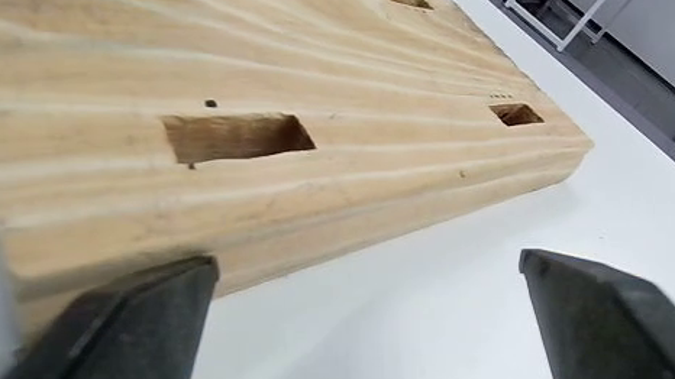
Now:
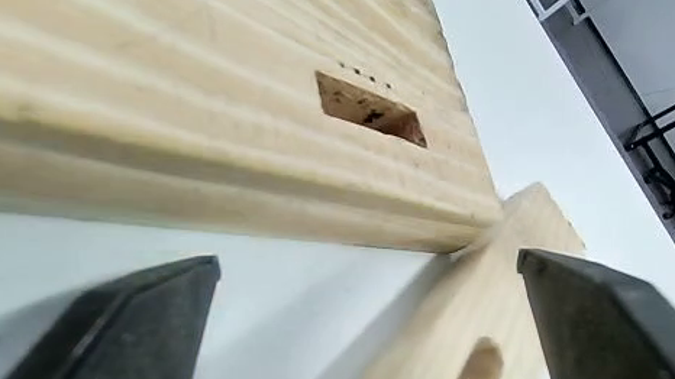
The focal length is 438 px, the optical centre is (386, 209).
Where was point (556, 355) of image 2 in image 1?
on the gripper
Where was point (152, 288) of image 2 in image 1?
on the gripper
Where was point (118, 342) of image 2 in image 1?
on the gripper
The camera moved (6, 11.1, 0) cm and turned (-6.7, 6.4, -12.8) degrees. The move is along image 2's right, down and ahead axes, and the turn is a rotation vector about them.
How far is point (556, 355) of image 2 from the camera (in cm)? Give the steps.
Same point in image 1: it moves with the camera, so can't triangulate
Depth ≈ 8.3 cm
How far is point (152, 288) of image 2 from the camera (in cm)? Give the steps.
Same point in image 1: it moves with the camera, so can't triangulate
Depth ≈ 6.9 cm
